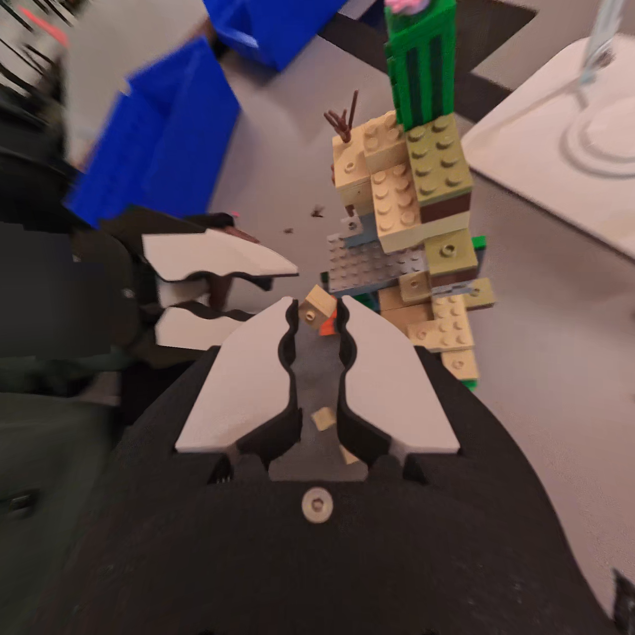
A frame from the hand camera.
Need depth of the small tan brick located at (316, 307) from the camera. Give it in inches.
about 5.5 in

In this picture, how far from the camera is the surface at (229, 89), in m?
about 0.463 m

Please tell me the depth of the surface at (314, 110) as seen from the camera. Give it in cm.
about 40.9 cm

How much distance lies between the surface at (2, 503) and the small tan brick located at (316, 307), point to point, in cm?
about 35.7 cm

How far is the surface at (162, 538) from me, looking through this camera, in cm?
about 4.5 cm

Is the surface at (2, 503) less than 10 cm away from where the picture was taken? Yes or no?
no

